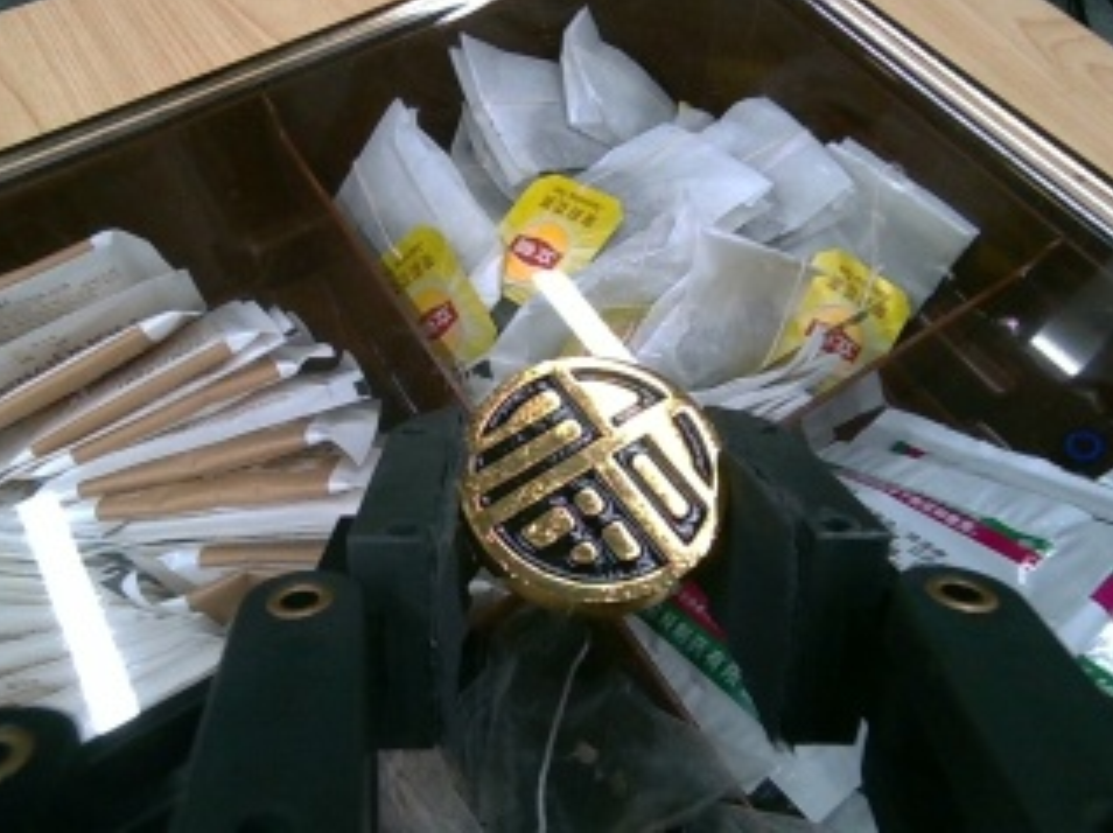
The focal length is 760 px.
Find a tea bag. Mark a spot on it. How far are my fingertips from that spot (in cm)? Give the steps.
Where the fingertips would meet: at (576, 457), depth ≈ 11.2 cm
Tea bag: at (617, 106), depth ≈ 19.5 cm
Forward = object depth - fingertip depth = 19.5 - 11.2 = 8.3 cm
Right of the fingertips ≈ 1.7 cm
Down from the fingertips ≈ -8.5 cm
Distance = sqrt(forward^2 + right^2 + down^2) = sqrt(8.3^2 + 1.7^2 + (-8.5)^2) = 12.0 cm
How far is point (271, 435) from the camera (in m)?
0.15
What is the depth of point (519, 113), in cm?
18.6
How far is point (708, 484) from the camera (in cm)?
8.8
